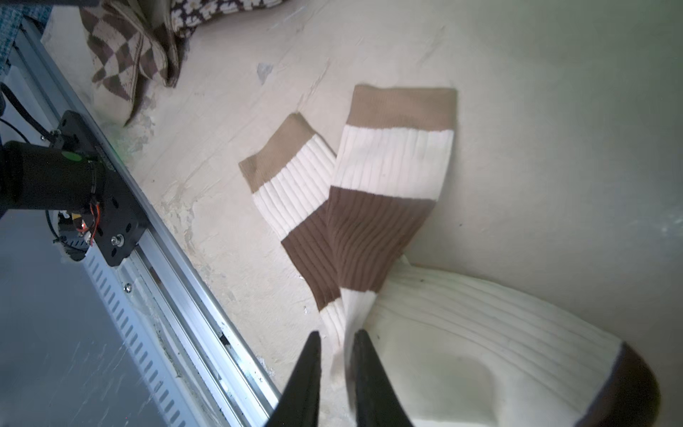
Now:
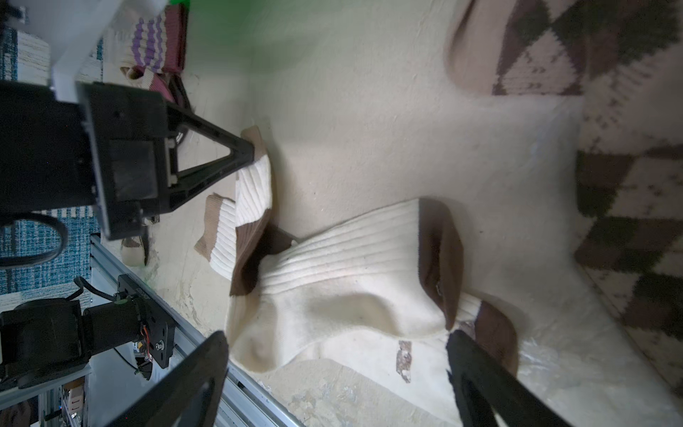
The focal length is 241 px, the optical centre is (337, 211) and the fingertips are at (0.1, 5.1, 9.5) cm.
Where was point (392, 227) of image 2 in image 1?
[565, 339]
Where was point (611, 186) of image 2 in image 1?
out of view
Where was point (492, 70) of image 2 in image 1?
out of view
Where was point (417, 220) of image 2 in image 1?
[612, 362]
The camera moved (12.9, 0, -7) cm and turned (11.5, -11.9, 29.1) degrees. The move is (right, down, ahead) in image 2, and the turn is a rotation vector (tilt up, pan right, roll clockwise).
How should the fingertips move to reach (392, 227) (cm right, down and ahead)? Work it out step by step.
Match in image 1: (565, 339)
Lens distortion: small
Without the rotation = (565, 339) rotated by (-11.5, 11.9, -29.1) degrees = (788, 253)
Shift in x = 788 - 392 = 396 px
Pixels from centre = 788 - 337 = 451 px
Depth = (focal length × move right - pixels from centre × move ahead) / shift = (241 × 12.9 - 451 × (-7)) / 396 = (3108.9 - (-3157)) / 396 = 6265.9 / 396 = 15.8 cm
Right of the camera = (x - centre x) × depth / focal length = (392 - 337) × 15.8 / 241 = 3.6 cm
Down from the camera = (y - centre y) × depth / focal length = (227 - 211) × 15.8 / 241 = 1.0 cm
From the fingertips = (right, down, depth) - fingertips = (3.6, 1.0, 15.8) - (0.1, 5.1, 9.5) = (3.5, -4.1, 6.3) cm
Would closing now pinch that exact spot? no
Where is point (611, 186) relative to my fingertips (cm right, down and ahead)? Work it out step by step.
Match in image 1: out of view, so can't triangulate
Depth ≈ 9.4 cm
Right of the camera = (x - centre x) × depth / focal length = (611 - 337) × 9.4 / 241 = 10.7 cm
Down from the camera = (y - centre y) × depth / focal length = (186 - 211) × 9.4 / 241 = -1.0 cm
From the fingertips = (right, down, depth) - fingertips = (10.7, -1.0, 9.4) - (0.1, 5.1, 9.5) = (10.6, -6.1, -0.1) cm
Would closing now pinch that exact spot? no
